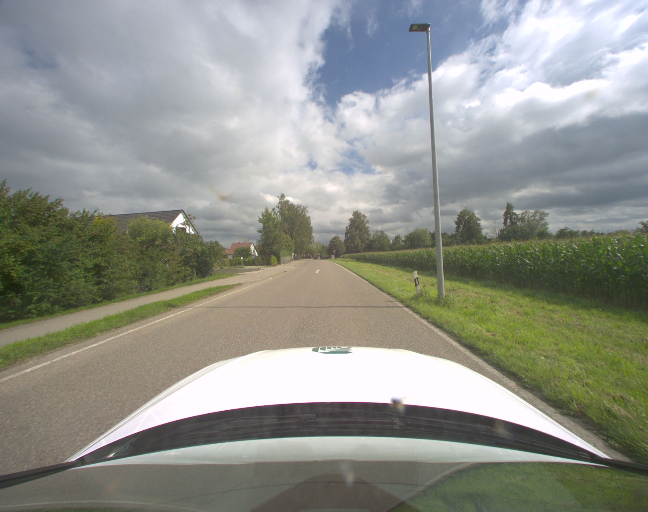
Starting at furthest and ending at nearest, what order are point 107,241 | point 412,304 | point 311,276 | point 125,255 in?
point 311,276
point 125,255
point 107,241
point 412,304

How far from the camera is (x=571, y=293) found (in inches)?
317

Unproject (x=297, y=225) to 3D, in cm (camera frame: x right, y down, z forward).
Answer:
(-872, -808, 6715)

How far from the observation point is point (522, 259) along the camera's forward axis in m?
10.7

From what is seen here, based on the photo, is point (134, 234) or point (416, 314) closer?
point (416, 314)

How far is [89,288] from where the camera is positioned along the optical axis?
10686mm

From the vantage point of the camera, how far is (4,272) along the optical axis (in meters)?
8.30

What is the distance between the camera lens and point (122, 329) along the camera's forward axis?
5.43 m

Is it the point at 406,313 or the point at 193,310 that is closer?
the point at 406,313

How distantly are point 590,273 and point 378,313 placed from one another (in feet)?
24.2

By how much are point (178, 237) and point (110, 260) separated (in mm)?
8548

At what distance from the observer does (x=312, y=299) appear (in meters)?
8.70

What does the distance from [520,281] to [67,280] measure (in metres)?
20.1

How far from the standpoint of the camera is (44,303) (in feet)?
28.6

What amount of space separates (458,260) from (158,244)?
22295 mm

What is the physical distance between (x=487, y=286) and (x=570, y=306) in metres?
4.10

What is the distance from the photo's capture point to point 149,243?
19.9 meters

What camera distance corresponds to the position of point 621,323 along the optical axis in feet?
17.2

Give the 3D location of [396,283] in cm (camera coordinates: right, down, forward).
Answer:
(346, 145, 1227)

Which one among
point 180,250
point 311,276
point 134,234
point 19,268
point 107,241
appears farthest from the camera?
point 134,234

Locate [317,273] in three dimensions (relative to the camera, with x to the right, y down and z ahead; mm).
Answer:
(-997, 1649, 21452)

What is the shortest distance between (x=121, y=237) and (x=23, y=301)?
5253 millimetres
